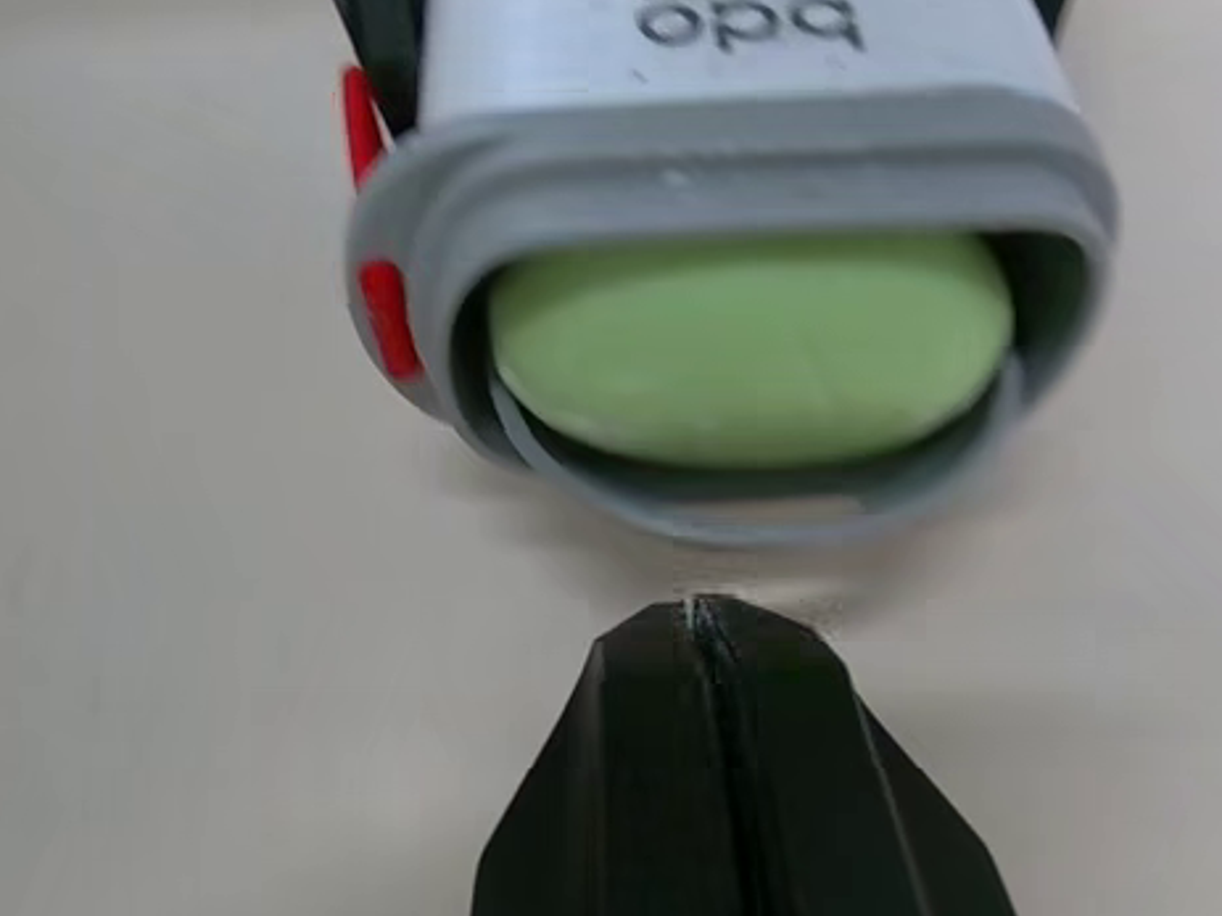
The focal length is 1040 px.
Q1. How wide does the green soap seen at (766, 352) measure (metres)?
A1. roughly 0.021 m

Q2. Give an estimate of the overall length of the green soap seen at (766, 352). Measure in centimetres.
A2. roughly 4.9 cm

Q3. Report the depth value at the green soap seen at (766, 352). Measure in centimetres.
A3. roughly 9.4 cm

